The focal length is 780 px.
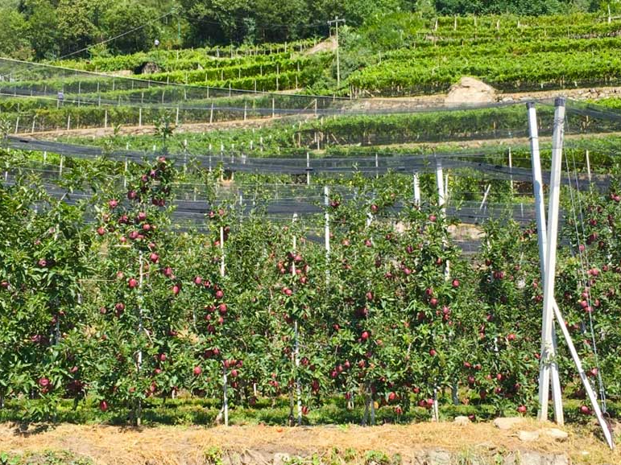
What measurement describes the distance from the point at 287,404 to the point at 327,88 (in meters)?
30.8

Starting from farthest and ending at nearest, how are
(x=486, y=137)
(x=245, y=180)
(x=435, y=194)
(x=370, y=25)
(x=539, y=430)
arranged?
(x=370, y=25) > (x=245, y=180) > (x=486, y=137) > (x=435, y=194) > (x=539, y=430)

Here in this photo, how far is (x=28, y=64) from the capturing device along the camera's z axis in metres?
15.4

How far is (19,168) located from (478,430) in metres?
6.36

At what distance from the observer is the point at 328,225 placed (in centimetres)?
1058

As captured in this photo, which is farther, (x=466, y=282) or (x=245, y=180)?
(x=245, y=180)

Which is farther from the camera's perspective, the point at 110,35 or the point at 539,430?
the point at 110,35

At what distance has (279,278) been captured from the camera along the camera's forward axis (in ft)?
34.0

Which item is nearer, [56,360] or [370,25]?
[56,360]

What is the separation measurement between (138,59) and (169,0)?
72.8 ft

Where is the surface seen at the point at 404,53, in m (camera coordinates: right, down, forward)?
(5.19, -9.86, 42.81)

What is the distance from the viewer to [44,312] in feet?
30.2

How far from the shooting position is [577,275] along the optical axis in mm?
10224

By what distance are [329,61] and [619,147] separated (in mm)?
33298

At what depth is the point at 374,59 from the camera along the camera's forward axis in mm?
42878

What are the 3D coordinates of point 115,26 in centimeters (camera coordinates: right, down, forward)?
(-1439, -1520, 5788)

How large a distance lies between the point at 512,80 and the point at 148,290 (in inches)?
1130

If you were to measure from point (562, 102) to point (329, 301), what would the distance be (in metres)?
3.85

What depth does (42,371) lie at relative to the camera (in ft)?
30.1

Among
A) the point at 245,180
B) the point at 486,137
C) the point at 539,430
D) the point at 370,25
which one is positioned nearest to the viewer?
the point at 539,430

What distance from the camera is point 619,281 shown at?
10.5m

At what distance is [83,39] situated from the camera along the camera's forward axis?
59.5 m

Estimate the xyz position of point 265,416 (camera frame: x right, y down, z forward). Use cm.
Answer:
(-58, 238, 1009)
